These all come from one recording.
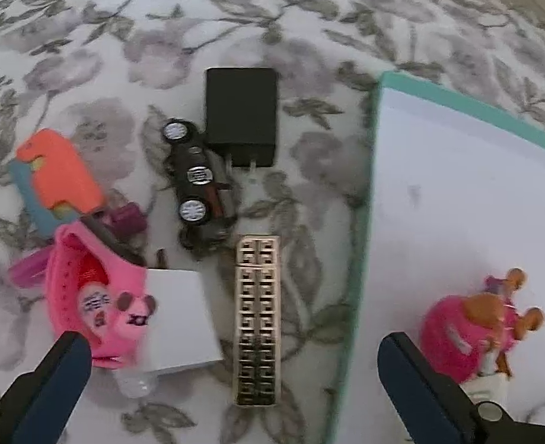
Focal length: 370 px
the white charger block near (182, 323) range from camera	14 centimeters.
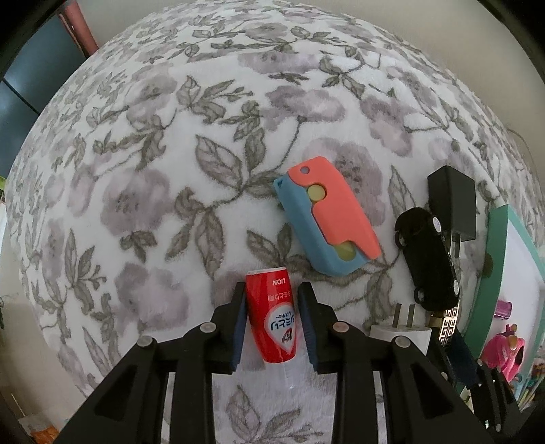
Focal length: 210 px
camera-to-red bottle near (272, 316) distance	10 centimeters.
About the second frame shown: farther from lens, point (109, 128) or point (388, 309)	Point (109, 128).
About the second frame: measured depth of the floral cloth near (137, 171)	14 centimeters.
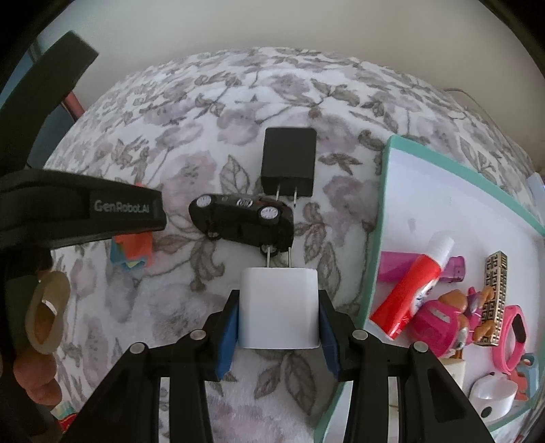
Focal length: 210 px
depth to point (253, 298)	10 centimeters.
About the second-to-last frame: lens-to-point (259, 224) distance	13 centimeters.
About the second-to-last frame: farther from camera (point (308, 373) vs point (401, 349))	Point (308, 373).
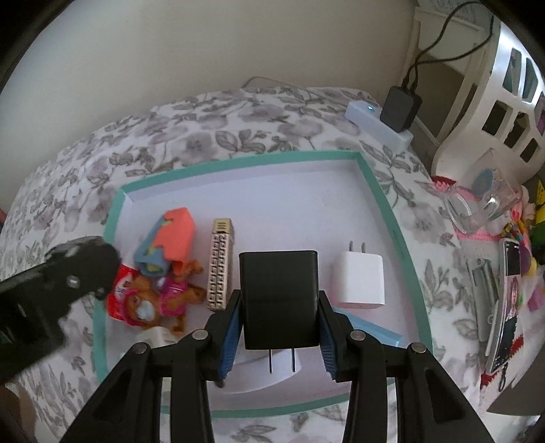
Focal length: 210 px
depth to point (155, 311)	14 centimeters.
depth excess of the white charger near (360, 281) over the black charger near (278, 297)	5 centimeters.
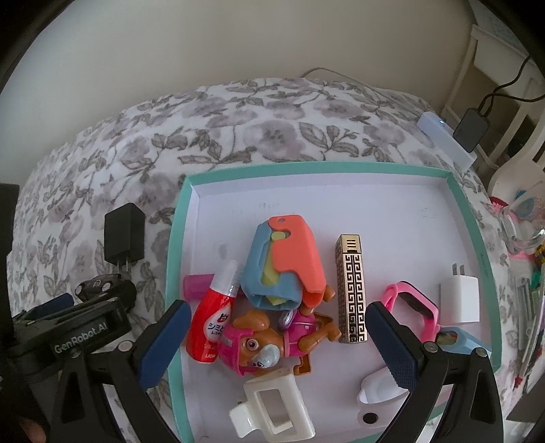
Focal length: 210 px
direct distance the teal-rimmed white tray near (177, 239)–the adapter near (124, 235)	6 centimeters.
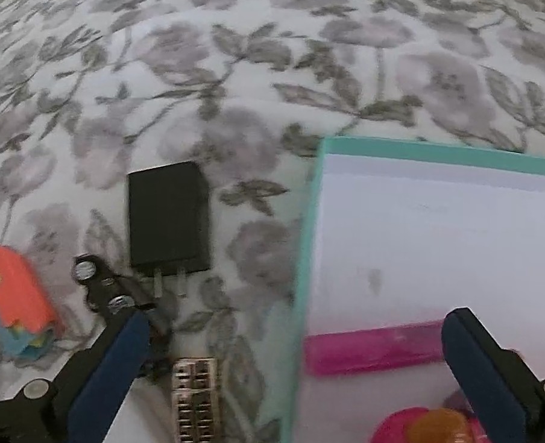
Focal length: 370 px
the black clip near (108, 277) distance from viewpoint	16 centimeters.
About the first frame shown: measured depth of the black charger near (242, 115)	19 centimeters.
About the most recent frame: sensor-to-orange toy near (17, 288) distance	18 centimeters.
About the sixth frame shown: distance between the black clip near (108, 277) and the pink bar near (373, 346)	13 centimeters.
